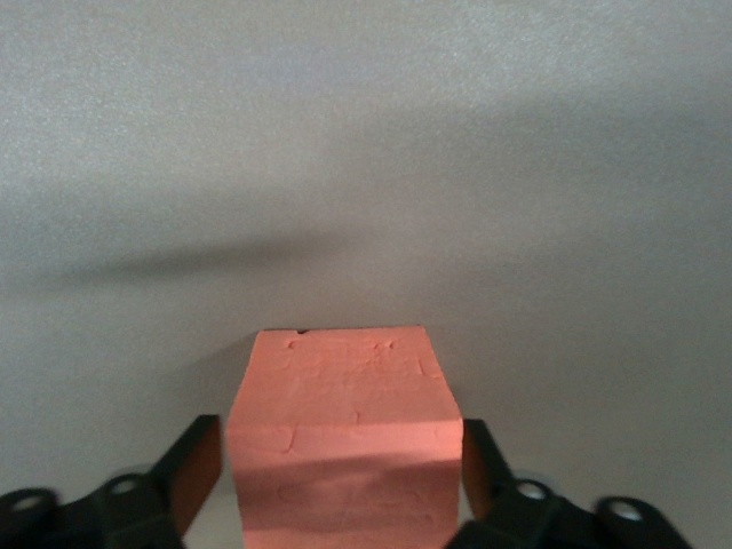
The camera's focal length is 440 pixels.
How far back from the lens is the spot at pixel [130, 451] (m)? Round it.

0.17 m

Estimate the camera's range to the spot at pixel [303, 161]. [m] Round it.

0.14 m

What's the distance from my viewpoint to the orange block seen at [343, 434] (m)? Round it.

0.11 m

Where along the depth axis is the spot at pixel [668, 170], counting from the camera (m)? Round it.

0.15 m

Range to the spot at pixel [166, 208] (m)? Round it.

0.15 m

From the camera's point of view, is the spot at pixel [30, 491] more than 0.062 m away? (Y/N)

Y

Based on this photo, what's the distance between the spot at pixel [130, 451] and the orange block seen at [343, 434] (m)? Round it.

0.11 m

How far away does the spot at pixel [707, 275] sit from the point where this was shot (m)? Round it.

0.17 m

